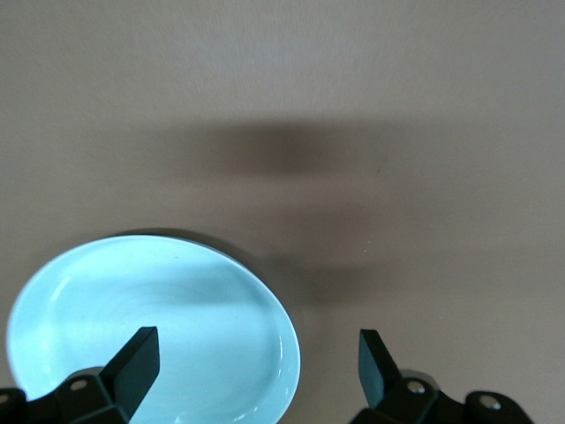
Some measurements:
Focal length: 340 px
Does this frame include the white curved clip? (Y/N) N
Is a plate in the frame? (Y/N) Y
